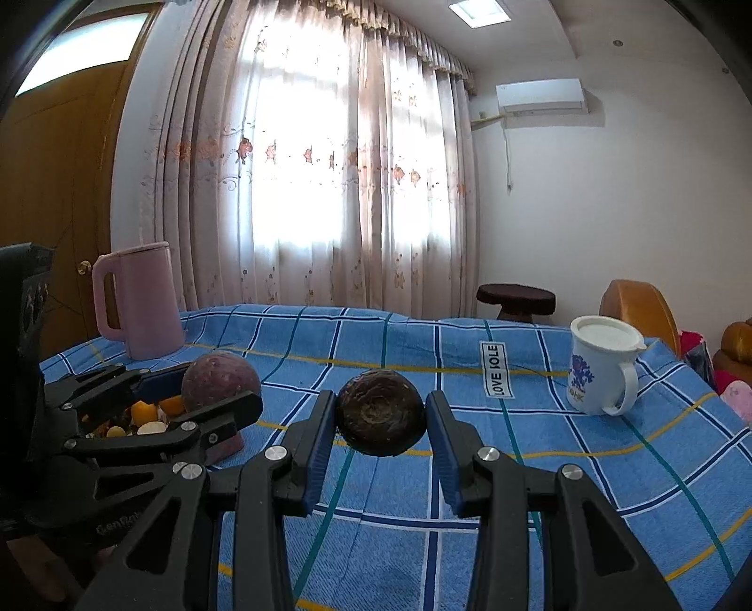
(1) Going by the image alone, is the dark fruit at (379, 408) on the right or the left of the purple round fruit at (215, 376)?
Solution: right
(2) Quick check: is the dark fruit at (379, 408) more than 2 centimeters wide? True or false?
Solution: True.
